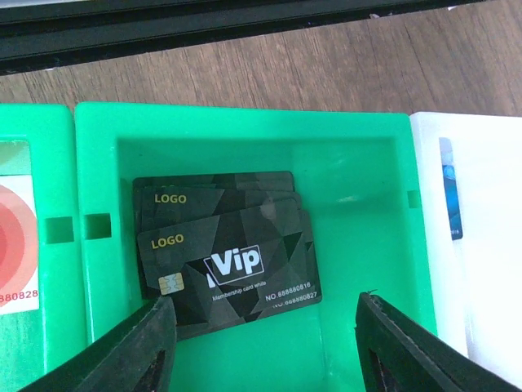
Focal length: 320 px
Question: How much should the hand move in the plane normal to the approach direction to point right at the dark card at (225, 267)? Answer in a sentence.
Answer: Aligning the claw with the dark card at (225, 267) in gripper coordinates takes 0.8 in to the left and 1.2 in down.

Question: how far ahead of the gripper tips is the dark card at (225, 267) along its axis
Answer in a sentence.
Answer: The dark card at (225, 267) lies ahead of the gripper tips, along the gripper axis, by 2.5 in.

